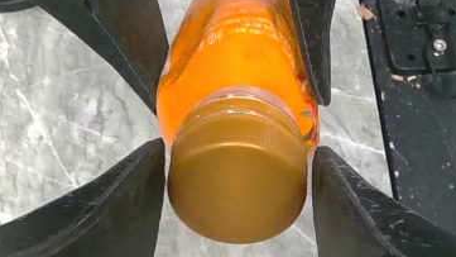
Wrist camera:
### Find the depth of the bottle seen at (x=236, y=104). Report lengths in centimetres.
14.2 cm.

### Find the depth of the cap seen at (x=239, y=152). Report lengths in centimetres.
13.0 cm.

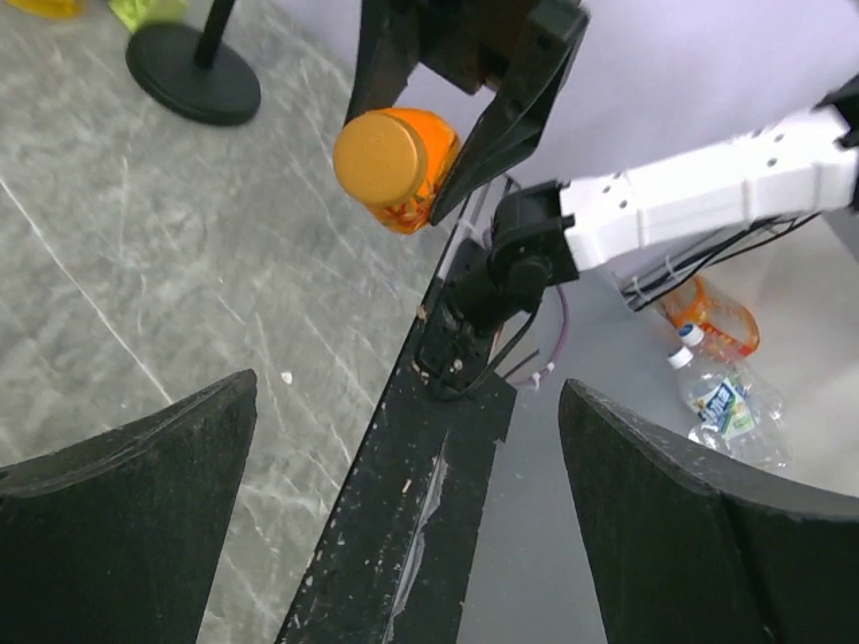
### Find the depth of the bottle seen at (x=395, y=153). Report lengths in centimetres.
22.9 cm.

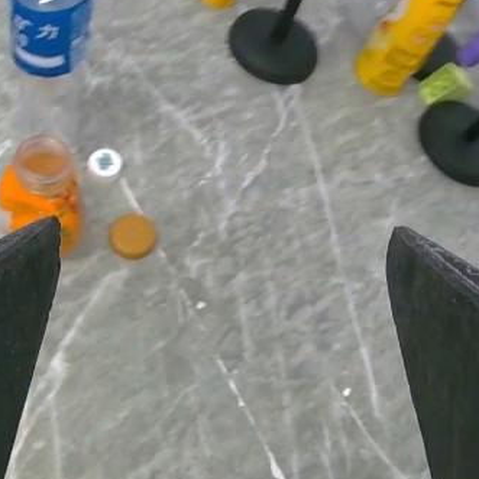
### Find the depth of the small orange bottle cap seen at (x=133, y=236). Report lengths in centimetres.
48.4 cm.

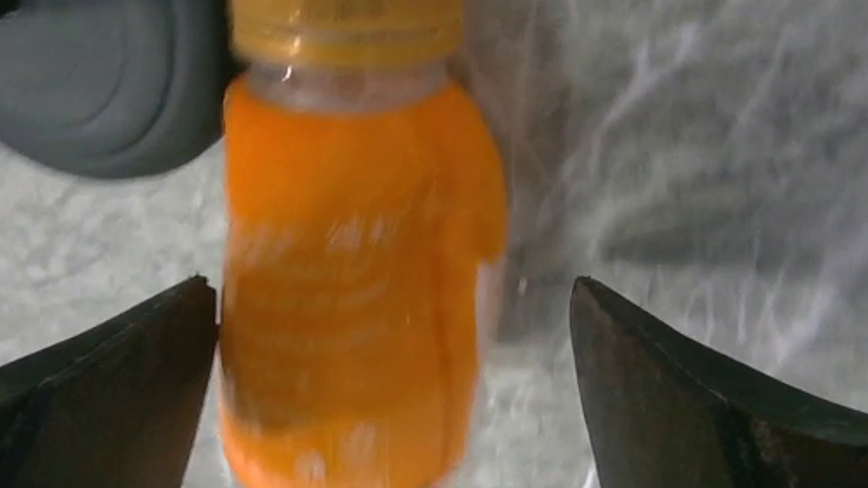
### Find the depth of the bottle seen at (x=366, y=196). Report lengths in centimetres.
11.3 cm.

